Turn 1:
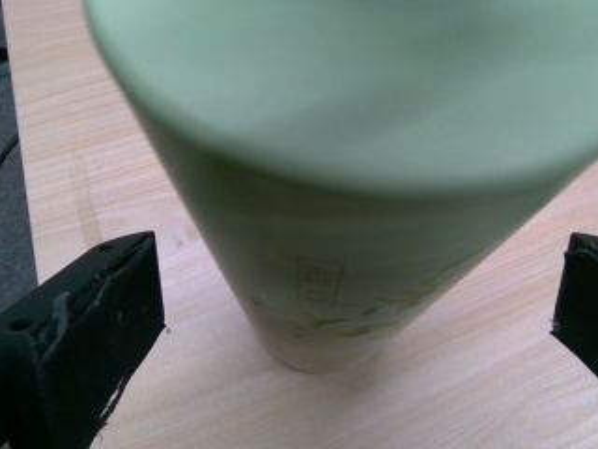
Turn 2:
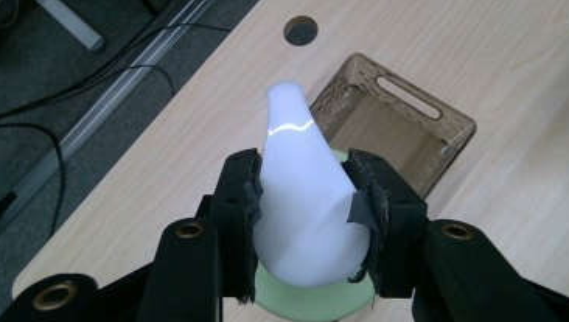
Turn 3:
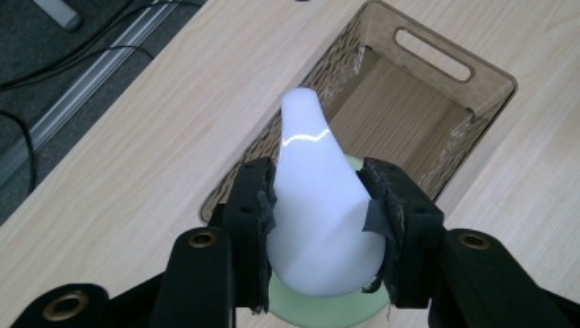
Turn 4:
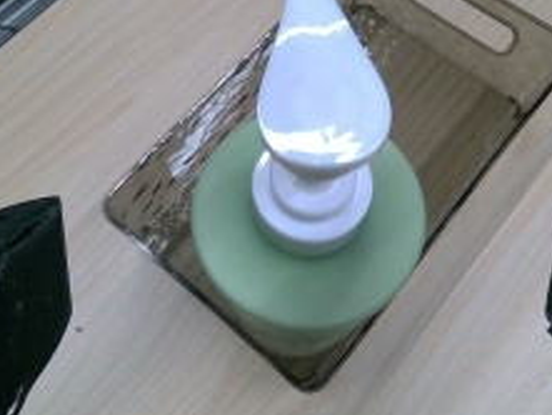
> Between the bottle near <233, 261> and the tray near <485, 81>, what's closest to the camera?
the bottle
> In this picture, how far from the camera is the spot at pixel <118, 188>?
roughly 0.303 m
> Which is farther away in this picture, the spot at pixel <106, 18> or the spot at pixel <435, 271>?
the spot at pixel <106, 18>
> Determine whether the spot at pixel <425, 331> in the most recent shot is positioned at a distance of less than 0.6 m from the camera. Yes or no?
yes
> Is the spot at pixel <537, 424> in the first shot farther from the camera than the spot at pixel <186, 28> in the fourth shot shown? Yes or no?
no
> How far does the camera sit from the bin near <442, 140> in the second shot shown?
roughly 0.424 m
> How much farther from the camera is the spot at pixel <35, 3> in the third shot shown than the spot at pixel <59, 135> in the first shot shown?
0.951 m
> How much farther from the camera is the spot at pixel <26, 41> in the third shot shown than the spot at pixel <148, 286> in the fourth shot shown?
0.824 m
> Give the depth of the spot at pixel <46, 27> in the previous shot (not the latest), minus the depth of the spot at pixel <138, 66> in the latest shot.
0.777 m
